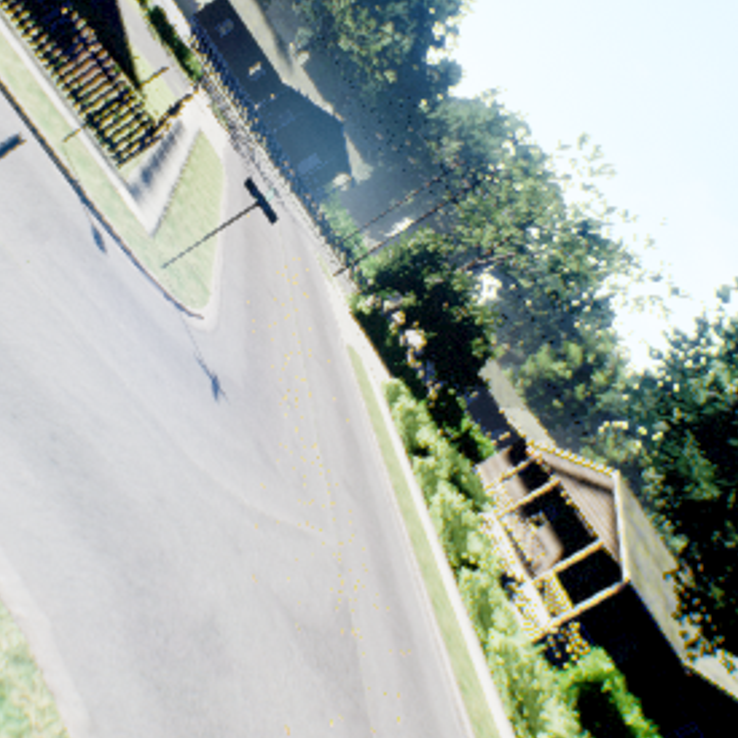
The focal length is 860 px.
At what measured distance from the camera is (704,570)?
26.6 m

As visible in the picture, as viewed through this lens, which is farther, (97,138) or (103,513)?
(97,138)

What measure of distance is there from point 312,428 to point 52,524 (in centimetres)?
1353

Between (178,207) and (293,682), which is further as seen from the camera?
(178,207)

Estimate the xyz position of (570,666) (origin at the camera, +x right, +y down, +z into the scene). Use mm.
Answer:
(6819, 10255, 33989)

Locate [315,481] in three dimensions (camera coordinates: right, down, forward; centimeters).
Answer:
(-123, 219, 1822)

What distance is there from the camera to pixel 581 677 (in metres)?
33.4

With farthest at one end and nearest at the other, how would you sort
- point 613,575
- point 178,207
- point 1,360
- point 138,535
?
point 613,575 > point 178,207 > point 138,535 > point 1,360

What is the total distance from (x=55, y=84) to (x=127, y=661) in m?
12.6

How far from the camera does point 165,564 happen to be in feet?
31.1

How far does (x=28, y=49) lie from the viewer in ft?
51.8

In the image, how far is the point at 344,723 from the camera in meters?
12.1

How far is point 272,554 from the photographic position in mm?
13087

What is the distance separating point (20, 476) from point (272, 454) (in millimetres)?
8719

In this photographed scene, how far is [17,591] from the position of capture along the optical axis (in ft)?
22.1

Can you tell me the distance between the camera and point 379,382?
42653mm

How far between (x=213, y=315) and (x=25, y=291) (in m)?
8.39

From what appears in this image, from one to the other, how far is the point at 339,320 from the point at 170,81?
13904 mm

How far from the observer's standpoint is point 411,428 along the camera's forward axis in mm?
35297

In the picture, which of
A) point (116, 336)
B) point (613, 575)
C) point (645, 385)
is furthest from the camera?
point (613, 575)

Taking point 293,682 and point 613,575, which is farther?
point 613,575

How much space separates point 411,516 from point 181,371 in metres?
14.3

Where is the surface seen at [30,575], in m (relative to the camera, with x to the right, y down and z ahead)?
(-2.78, 1.65, 7.01)
